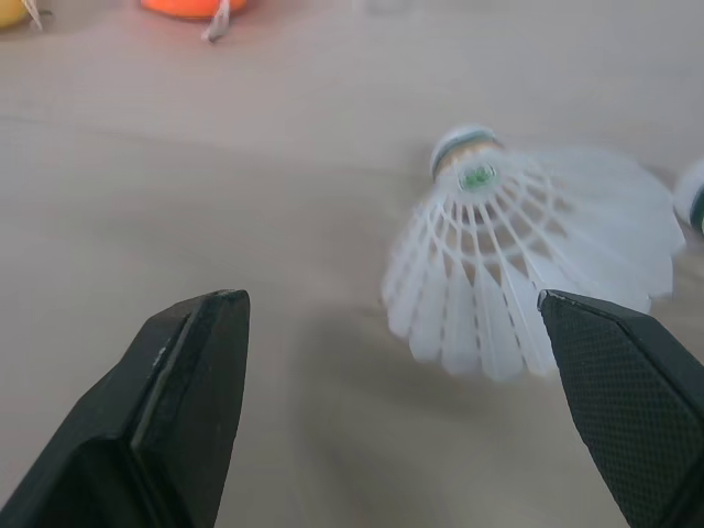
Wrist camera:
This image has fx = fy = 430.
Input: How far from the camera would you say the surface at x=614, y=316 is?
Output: approximately 7.5cm
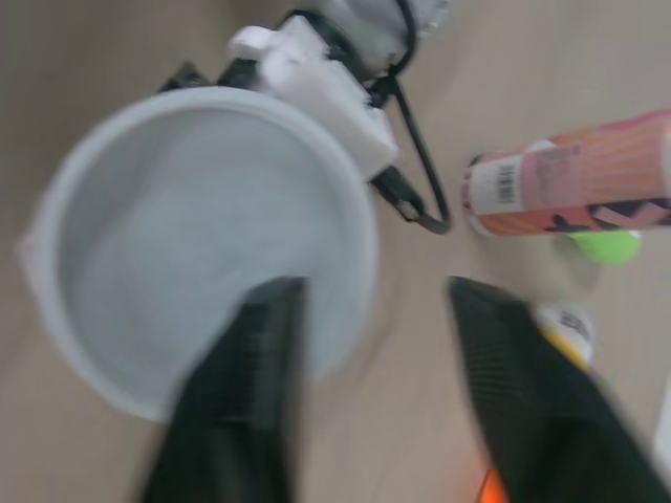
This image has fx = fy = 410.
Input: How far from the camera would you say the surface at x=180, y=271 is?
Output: approximately 10.6cm
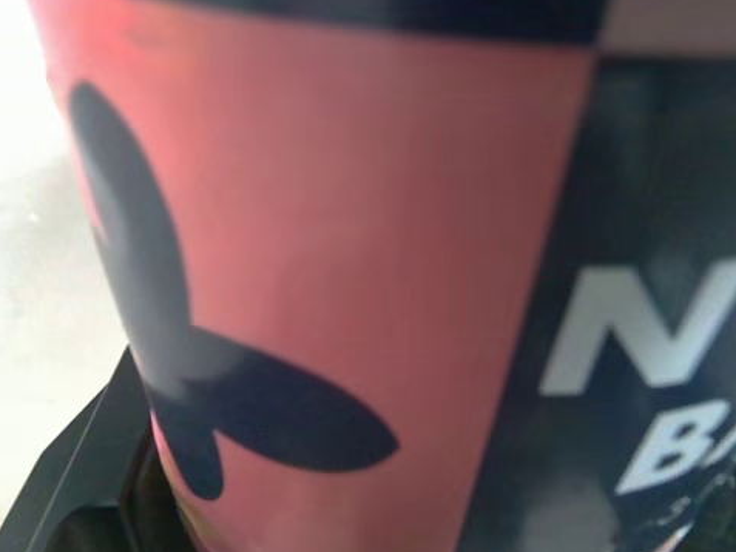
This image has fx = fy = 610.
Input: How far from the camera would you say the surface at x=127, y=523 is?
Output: approximately 5.6cm
